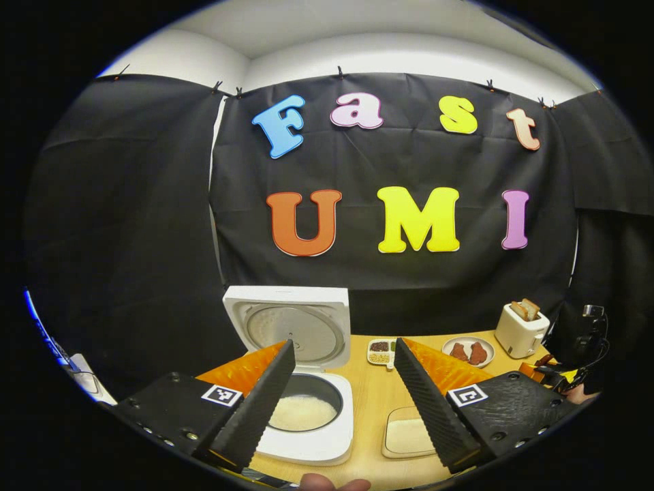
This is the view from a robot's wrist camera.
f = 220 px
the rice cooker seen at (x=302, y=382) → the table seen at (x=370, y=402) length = 19 centimetres.
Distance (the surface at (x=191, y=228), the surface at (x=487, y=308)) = 133 centimetres.
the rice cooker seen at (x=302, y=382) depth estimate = 41 centimetres.
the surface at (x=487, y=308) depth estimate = 70 centimetres.
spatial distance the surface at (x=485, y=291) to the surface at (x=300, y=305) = 79 centimetres.
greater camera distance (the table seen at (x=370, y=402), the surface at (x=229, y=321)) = The surface at (x=229, y=321).
